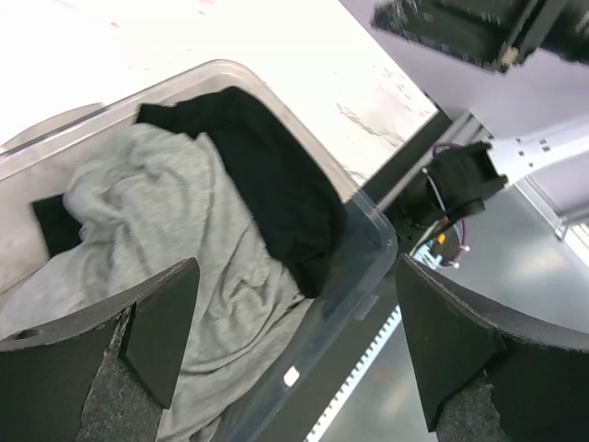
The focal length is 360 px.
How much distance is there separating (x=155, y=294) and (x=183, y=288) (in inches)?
1.00

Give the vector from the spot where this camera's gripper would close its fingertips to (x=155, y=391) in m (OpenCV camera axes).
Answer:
(-0.041, 0.031, -0.044)

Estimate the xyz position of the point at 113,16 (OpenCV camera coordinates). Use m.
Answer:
(-0.250, -0.277, 0.478)

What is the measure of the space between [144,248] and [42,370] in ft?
0.906

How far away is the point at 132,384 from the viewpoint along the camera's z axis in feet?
0.298

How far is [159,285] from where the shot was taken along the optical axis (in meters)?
0.111

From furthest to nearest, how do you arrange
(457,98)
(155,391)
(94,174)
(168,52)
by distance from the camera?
(457,98)
(168,52)
(94,174)
(155,391)

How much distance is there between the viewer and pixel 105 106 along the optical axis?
1.135 ft

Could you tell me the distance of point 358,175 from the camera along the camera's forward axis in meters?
0.549

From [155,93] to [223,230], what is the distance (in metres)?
0.154

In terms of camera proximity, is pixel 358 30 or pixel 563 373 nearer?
pixel 563 373

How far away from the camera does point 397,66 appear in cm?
68.5

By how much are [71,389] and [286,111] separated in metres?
0.387

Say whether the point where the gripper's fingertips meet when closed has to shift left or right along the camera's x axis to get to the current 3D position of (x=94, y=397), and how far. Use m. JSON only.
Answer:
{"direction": "left", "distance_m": 0.041}

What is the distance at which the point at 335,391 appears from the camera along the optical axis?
1.364ft

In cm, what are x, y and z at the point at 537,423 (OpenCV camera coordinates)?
(4.3, 3.6, 6.4)

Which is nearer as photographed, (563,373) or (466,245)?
(563,373)

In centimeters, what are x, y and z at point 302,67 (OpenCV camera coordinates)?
(0.4, -25.1, 58.2)

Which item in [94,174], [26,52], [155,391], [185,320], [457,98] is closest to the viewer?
[155,391]

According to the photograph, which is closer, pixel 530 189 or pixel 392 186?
pixel 392 186

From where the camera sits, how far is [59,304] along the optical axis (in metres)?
0.304

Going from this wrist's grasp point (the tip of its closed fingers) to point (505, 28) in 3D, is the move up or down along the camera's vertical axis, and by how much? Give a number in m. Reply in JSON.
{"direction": "up", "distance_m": 0.129}

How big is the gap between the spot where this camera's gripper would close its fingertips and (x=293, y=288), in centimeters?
26.2

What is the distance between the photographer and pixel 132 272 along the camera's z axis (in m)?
0.303

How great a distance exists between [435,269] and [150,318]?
509 mm

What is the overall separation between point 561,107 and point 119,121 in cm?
69.8

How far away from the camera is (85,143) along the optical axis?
0.326m
